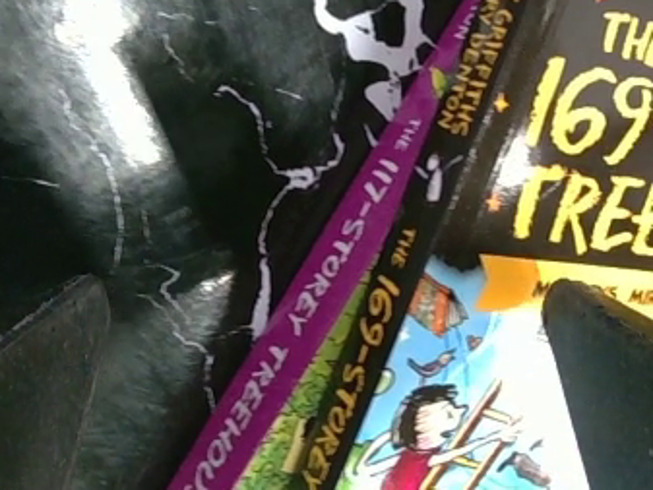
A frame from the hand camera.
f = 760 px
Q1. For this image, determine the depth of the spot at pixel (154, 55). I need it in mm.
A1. I'd say 149 millimetres.

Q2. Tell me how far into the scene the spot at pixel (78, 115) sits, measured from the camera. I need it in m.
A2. It's roughly 0.146 metres from the lens.

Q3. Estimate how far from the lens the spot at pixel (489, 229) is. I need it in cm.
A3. It's 14.6 centimetres away.

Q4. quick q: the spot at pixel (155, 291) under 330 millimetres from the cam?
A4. Yes.

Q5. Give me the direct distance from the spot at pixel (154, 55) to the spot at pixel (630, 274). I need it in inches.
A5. It's about 4.4 inches.

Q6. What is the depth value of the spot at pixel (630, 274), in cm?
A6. Estimated at 16.5 centimetres.

